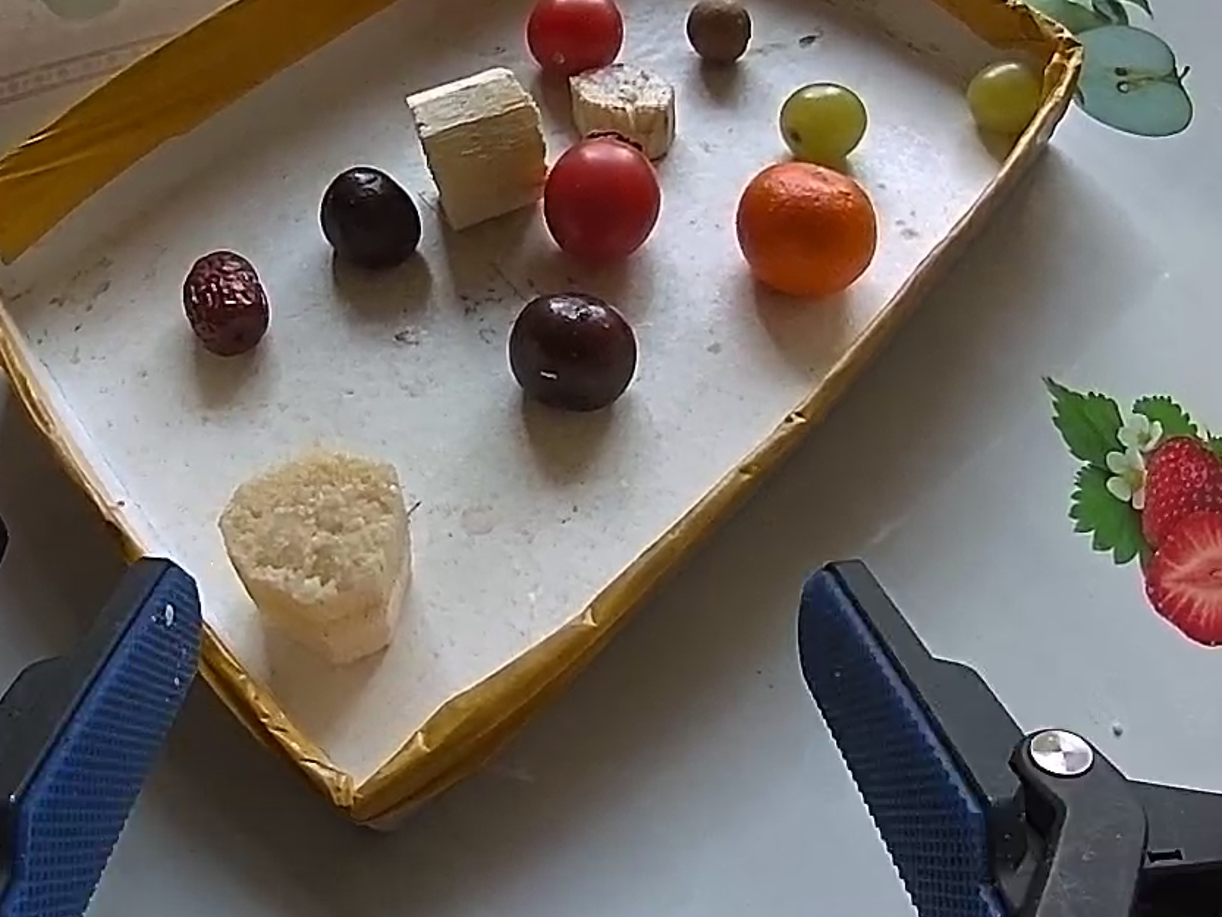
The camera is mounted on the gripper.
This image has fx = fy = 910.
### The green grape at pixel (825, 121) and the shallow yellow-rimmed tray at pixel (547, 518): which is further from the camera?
the green grape

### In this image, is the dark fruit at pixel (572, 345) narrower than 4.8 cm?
yes

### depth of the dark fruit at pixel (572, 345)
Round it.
19 cm

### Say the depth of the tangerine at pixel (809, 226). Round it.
20 cm

